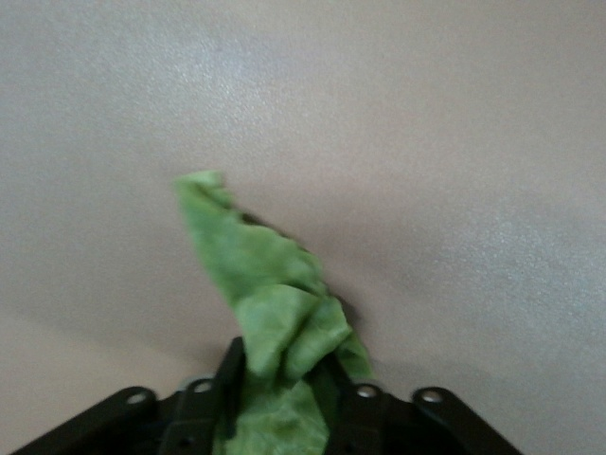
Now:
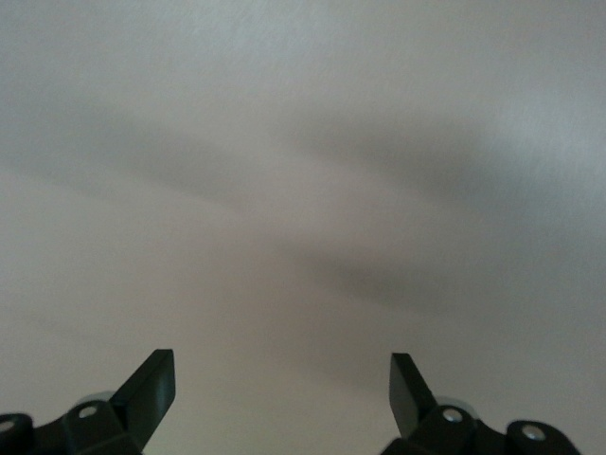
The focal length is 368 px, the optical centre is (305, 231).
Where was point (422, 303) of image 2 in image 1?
out of view
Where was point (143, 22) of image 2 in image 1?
out of view
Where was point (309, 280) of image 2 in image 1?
out of view
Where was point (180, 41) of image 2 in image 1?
out of view
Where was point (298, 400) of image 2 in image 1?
out of view
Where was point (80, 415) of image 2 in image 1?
on the gripper
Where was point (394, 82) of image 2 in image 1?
[139, 241]
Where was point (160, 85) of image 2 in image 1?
out of view
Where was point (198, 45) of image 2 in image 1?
out of view
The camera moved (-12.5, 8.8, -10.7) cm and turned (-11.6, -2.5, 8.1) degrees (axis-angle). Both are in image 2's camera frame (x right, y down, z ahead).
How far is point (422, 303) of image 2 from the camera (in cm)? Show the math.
In image 1: out of view, so can't triangulate
Estimated depth ~ 32.4 cm
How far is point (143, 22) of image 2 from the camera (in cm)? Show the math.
In image 1: out of view, so can't triangulate
Estimated depth ~ 25.6 cm
